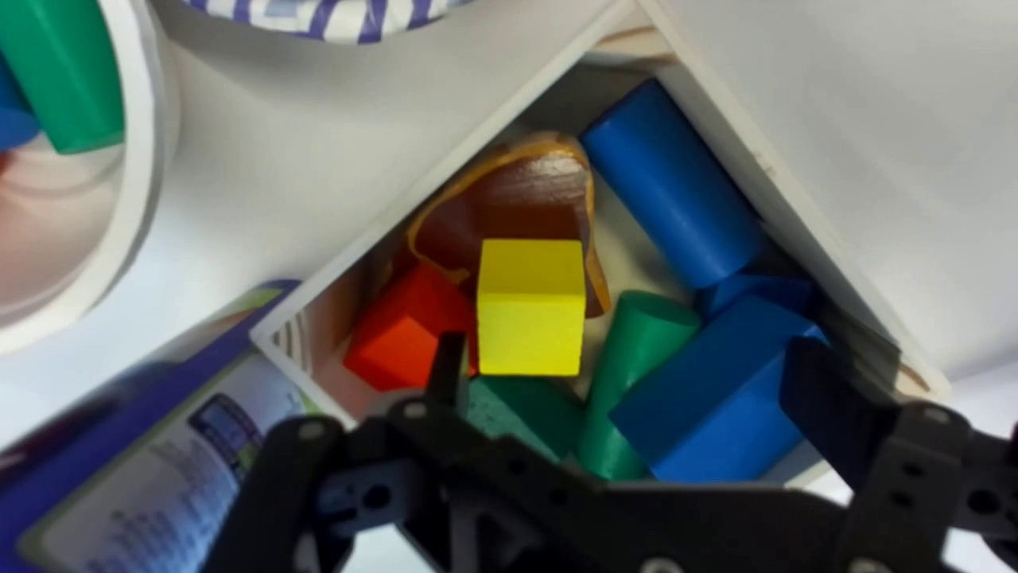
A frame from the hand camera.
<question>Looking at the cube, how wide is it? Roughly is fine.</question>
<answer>3 cm</answer>
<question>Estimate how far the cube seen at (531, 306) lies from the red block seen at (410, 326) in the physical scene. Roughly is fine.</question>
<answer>4 cm</answer>
